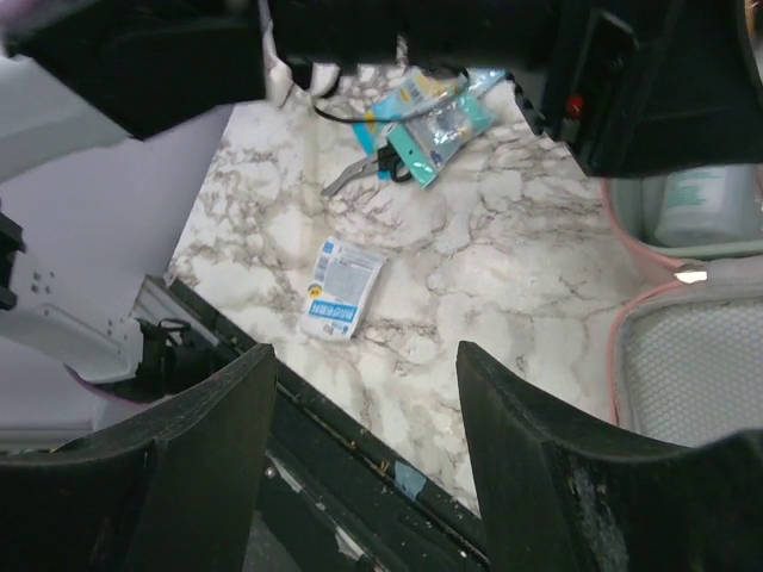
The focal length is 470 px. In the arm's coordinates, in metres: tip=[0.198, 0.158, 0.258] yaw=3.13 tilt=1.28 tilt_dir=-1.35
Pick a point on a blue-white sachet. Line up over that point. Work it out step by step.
Blue-white sachet: at (343, 286)
Spot straight below the gripper: (587, 402)
Gap right in the picture ≈ -0.223 m
Gap up in the picture ≈ 0.131 m
Picture right, in the arm's axes = (cos(yaw), sin(yaw)) = (cos(3.13), sin(3.13)) = (-1.000, 0.012)
Picture up, in the arm's axes = (-sin(yaw), cos(yaw)) = (-0.012, -1.000)
Move = gap right * picture right + gap up * picture up = -0.223 * (-1.000, 0.012) + 0.131 * (-0.012, -1.000) = (0.221, -0.134) m
Target = tip + move = (0.198, 0.158) + (0.221, -0.134) = (0.419, 0.024) m
Length of the move = sqrt(0.221^2 + (-0.134)^2) = 0.258 m
Lined up to begin with (within 0.02 m)? 0.258 >= 0.02, so no
